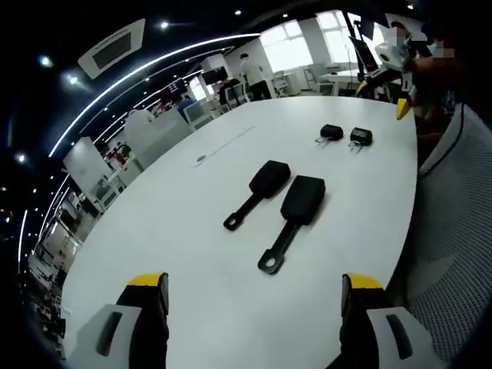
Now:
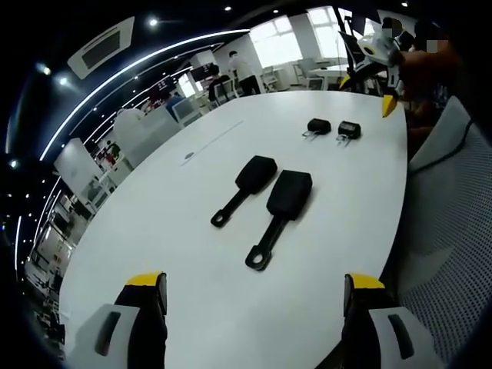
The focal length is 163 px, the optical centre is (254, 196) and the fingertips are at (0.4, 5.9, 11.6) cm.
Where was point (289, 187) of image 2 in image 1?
[303, 192]
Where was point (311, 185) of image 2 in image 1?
[324, 191]
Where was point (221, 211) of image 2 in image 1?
[234, 214]
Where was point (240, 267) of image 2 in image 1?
[251, 271]
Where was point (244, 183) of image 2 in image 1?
[257, 187]
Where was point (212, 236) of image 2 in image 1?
[224, 239]
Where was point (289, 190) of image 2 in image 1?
[303, 195]
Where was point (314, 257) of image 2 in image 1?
[325, 261]
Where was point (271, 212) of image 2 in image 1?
[285, 217]
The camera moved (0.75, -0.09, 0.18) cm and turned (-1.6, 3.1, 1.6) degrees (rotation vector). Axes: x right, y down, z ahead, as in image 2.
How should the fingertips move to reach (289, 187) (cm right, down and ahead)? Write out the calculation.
Same point in image 1: (303, 192)
Lens distortion: small
With the camera's turn undone = (303, 192) rotated by (1.6, -3.1, -1.6) degrees = (293, 186)
Shift in x = 293 − 289 = 4 px, too small to triangulate
Depth ≈ 22.5 cm
Right of the camera ≈ 5.0 cm
Down from the camera ≈ -1.3 cm
From the fingertips = (right, down, depth) − fingertips = (5.0, -1.3, 22.5) − (0.4, 5.9, 11.6) = (4.6, -7.2, 10.9) cm
Would closing now pinch that exact spot? no
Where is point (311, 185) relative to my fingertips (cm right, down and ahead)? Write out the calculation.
Same point in image 1: (324, 191)
Lens distortion: small
With the camera's turn undone = (324, 191) rotated by (1.6, -3.1, -1.6) degrees = (314, 185)
Shift in x = 314 − 311 = 3 px, too small to triangulate
Depth ≈ 23.8 cm
Right of the camera ≈ 8.8 cm
Down from the camera ≈ -1.7 cm
From the fingertips = (right, down, depth) − fingertips = (8.8, -1.7, 23.8) − (0.4, 5.9, 11.6) = (8.4, -7.6, 12.2) cm
Would closing now pinch that exact spot? no
